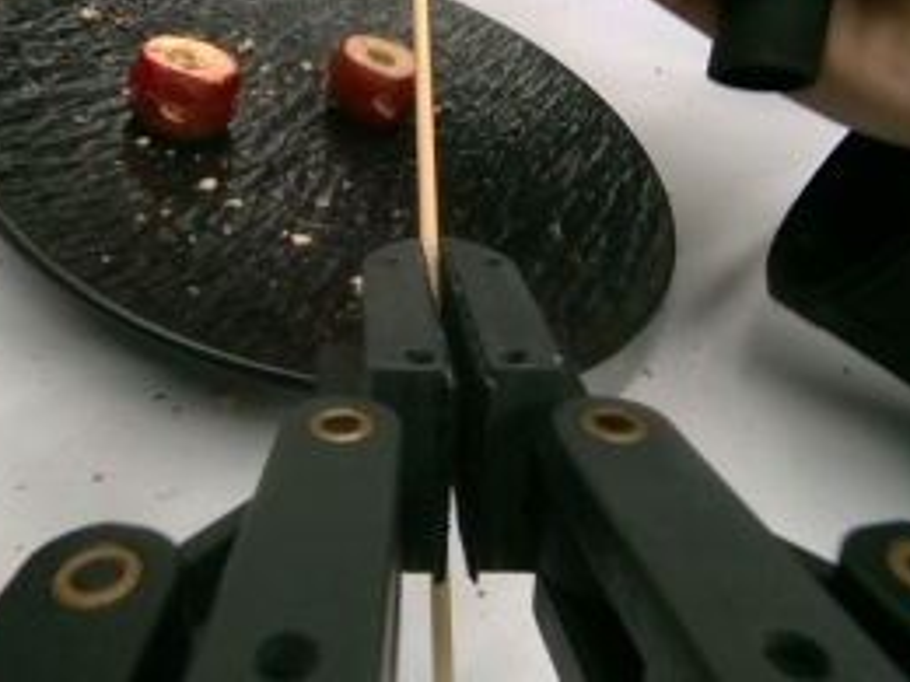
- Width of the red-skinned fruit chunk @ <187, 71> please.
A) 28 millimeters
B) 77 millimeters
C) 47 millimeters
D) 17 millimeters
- A
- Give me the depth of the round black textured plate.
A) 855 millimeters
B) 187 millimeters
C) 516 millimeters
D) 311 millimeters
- B
